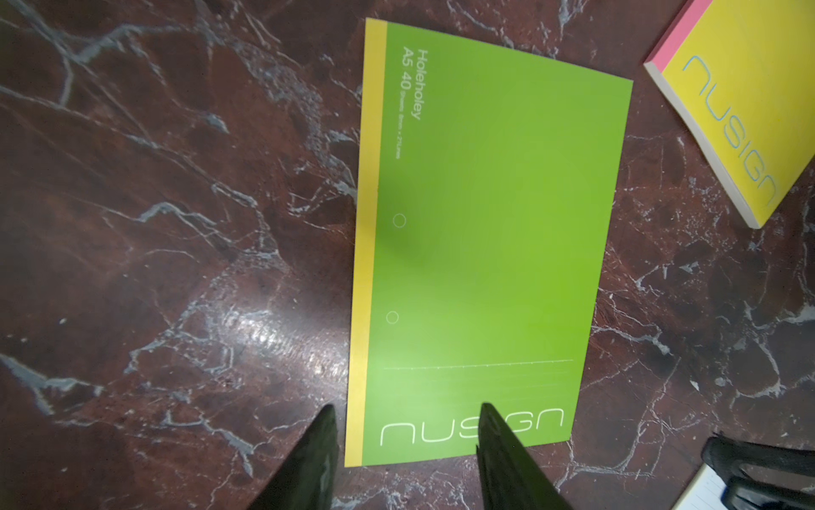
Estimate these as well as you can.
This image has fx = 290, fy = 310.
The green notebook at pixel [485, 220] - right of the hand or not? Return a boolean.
True
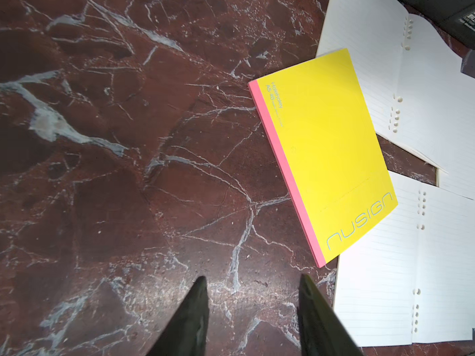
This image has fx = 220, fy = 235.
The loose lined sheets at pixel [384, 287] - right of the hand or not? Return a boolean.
True
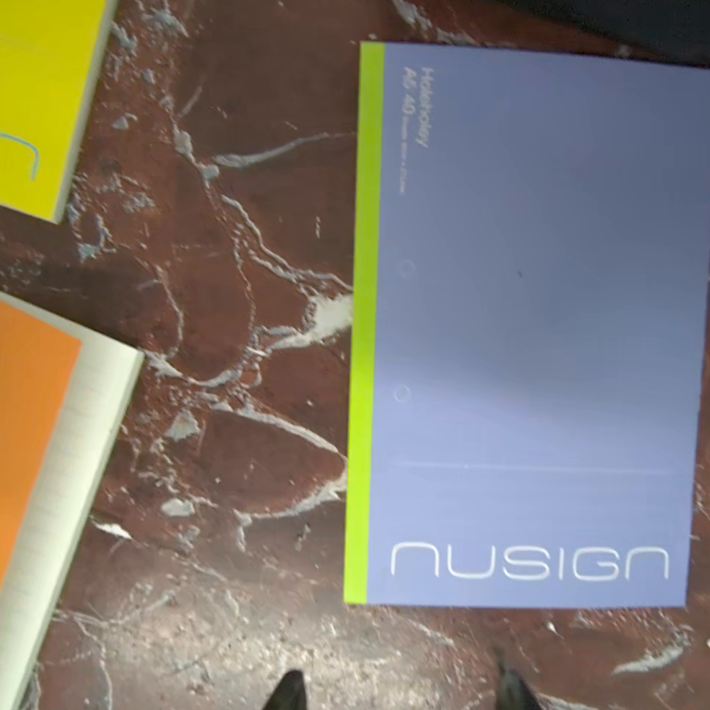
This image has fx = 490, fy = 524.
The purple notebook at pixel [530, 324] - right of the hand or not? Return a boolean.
True
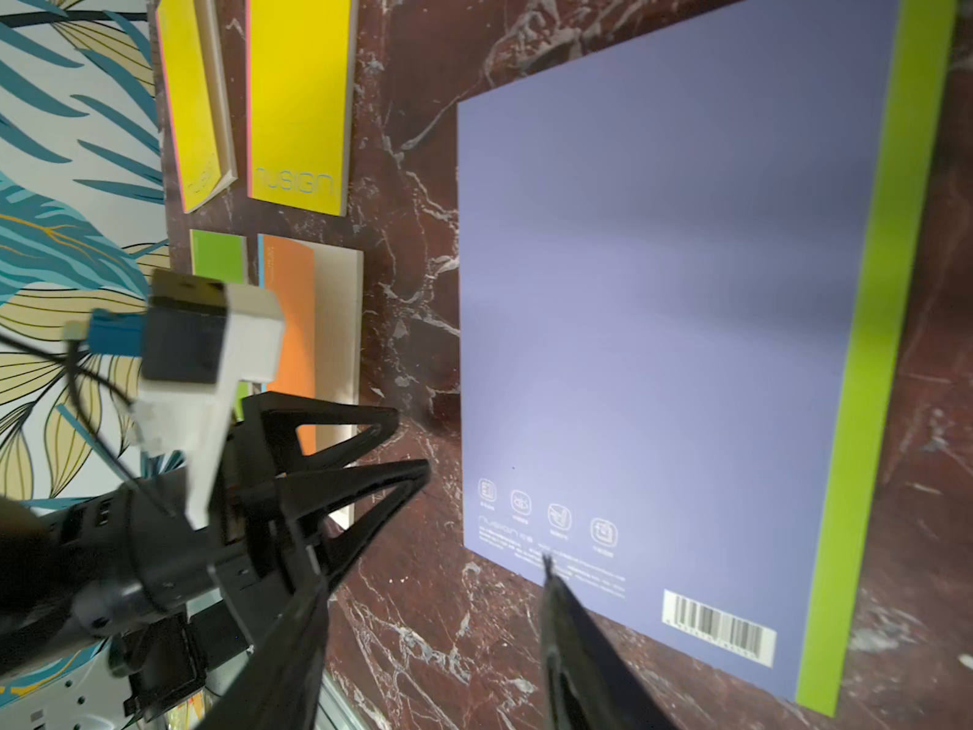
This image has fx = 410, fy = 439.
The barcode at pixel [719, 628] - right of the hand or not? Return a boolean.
True
